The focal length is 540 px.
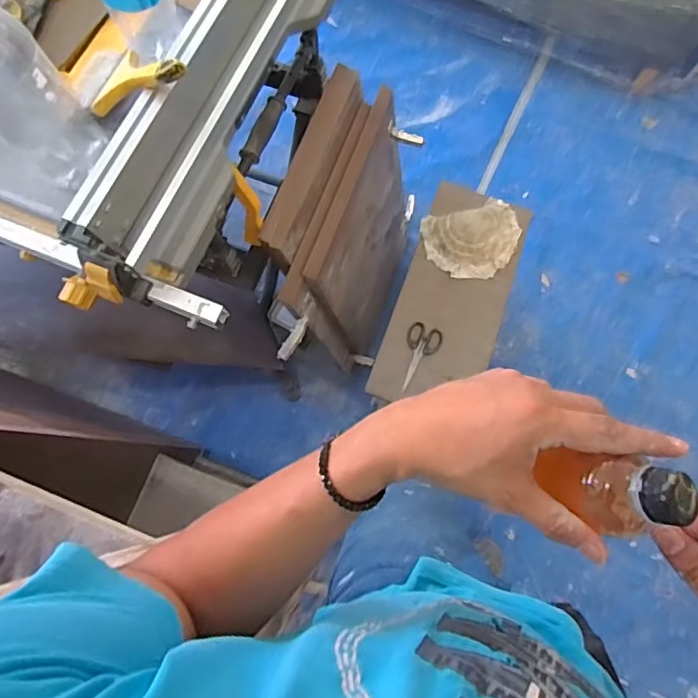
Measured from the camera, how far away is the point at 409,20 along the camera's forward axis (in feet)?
5.46

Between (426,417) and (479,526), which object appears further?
(479,526)

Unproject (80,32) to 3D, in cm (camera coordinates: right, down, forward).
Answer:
(-38.2, -45.0, 70.5)

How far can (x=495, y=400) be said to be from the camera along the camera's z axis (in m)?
0.35

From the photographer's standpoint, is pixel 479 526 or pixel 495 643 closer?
pixel 495 643

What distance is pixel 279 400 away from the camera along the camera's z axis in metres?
1.46

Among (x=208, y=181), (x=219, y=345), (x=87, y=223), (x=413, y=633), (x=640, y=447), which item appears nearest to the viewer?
(x=640, y=447)

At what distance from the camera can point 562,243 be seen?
60.40 inches

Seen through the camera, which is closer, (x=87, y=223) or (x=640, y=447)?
(x=640, y=447)

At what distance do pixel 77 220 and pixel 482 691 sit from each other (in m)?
0.54

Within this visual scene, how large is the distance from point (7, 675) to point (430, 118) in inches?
65.58

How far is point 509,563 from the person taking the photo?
1.39m

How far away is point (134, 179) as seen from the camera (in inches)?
23.95

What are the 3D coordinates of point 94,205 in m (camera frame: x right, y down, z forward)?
(-0.277, -0.160, 0.573)

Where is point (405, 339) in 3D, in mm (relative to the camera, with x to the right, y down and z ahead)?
(108, -28, 1031)

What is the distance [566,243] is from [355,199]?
34.02 inches

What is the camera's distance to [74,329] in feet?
3.14

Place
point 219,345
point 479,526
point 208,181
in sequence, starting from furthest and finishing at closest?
point 479,526 → point 219,345 → point 208,181

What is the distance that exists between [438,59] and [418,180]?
46.6 centimetres

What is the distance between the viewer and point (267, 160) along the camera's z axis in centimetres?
107.1

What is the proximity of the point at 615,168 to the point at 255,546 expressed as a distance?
5.300 feet

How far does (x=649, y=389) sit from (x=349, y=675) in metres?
1.39

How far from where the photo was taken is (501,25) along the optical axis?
5.231 ft
